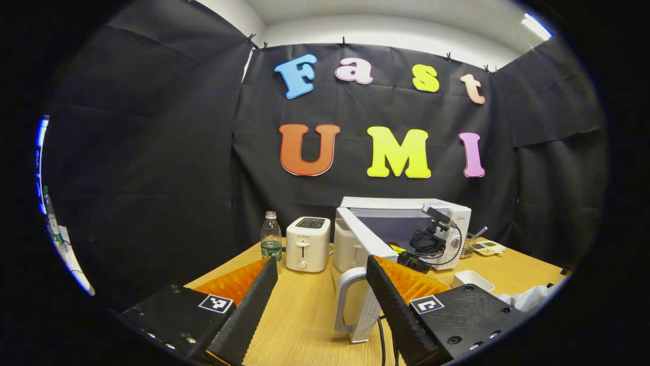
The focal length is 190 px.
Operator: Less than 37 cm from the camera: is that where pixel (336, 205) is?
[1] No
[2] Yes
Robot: 1
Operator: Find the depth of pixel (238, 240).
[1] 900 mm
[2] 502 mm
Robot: 1
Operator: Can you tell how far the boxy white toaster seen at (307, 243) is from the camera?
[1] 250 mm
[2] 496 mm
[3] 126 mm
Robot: 2
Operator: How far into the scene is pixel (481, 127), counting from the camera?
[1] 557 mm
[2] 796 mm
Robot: 2
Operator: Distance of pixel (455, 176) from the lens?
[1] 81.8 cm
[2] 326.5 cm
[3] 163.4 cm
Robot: 1
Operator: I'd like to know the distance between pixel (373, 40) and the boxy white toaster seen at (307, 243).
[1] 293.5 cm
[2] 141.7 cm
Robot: 2
